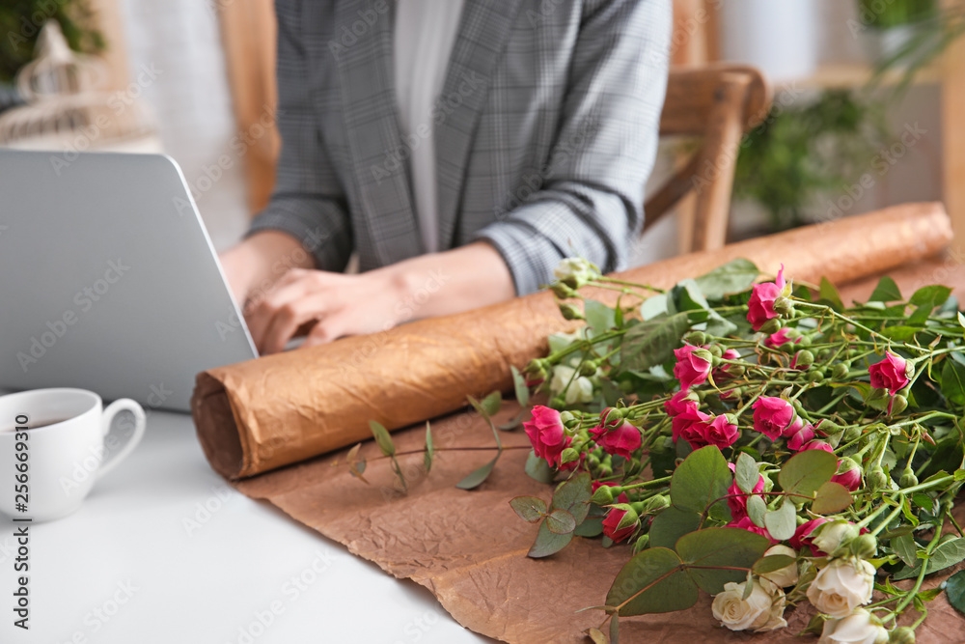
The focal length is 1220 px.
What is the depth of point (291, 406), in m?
0.880
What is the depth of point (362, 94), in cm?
133.0
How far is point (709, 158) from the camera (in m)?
1.394
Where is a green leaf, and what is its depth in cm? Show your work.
Position in the image: (652, 584)
Edge pixels: (607, 593), (690, 578)
Span in the image = sqrt((690 - 607)^2 + (593 - 578)^2) = 84 px
True span: about 4.9 cm
Distance = focal length * true span / span in the image = 1220 * 4.9 / 84 = 71.2 cm
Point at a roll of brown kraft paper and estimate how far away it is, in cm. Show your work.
Position in the image: (486, 349)
Edge pixels: (203, 430), (944, 215)
Span in the image = sqrt((944 - 203)^2 + (430 - 215)^2) = 772 px
True span: about 58.6 cm
Distance = focal length * true span / span in the image = 1220 * 58.6 / 772 = 92.6 cm
